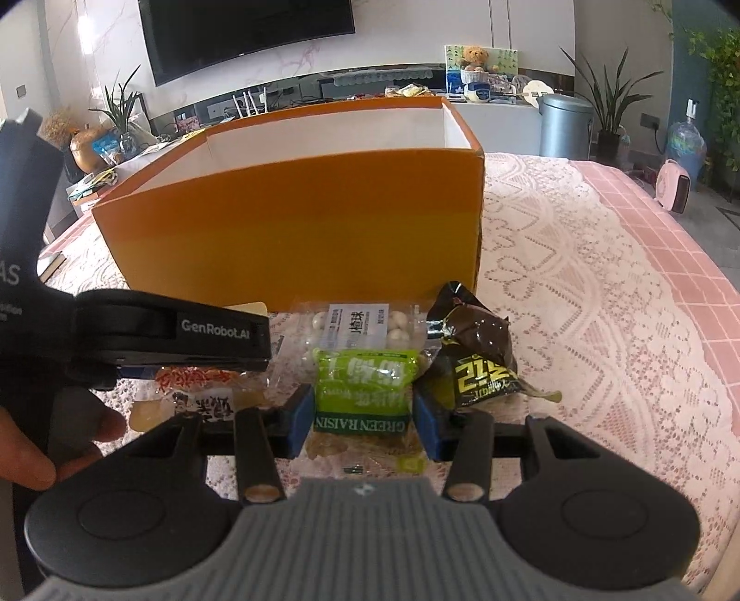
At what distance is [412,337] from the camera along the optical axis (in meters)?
0.21

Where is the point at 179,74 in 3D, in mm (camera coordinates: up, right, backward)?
(1357, -1063, -1420)

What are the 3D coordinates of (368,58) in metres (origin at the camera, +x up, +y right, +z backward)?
(1.322, 0.013, -1.461)

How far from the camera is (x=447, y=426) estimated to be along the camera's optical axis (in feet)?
0.30

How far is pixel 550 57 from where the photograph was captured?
50.88 inches

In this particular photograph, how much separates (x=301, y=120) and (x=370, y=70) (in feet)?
5.28

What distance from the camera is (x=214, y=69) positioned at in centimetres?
148.9

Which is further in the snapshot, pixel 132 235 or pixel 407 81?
pixel 407 81

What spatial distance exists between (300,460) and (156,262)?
19.1 centimetres

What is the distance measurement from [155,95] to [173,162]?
2.08 metres

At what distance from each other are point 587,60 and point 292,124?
1.97 meters

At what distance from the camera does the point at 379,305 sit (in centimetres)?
22.9

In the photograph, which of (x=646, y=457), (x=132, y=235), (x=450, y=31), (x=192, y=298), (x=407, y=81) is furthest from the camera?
(x=407, y=81)

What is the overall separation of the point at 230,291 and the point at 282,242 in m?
0.07

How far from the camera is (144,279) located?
0.838ft

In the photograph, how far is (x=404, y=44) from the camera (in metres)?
1.38

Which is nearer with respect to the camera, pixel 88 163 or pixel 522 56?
pixel 522 56

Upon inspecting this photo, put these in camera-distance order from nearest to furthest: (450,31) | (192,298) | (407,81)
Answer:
(192,298) → (450,31) → (407,81)

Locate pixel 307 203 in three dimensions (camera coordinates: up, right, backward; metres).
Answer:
(0.063, -0.034, -0.195)

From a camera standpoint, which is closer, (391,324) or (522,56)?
(391,324)

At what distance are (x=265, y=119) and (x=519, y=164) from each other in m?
0.36

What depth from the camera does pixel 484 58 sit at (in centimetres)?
134.3

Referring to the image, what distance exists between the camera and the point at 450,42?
1347mm
